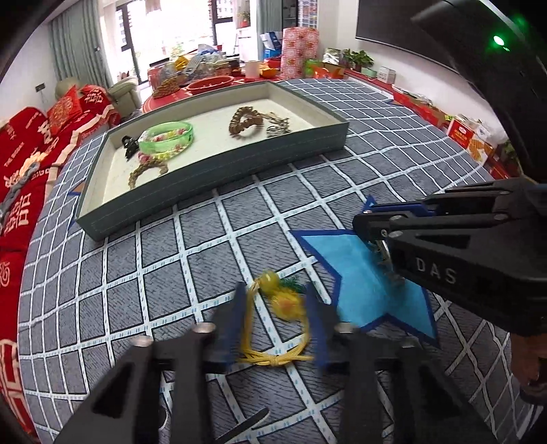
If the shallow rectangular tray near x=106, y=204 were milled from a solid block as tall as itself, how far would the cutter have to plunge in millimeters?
30 millimetres
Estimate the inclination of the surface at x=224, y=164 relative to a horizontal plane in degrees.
86 degrees
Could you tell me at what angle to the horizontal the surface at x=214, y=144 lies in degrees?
1 degree
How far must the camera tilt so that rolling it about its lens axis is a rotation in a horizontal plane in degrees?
38 degrees
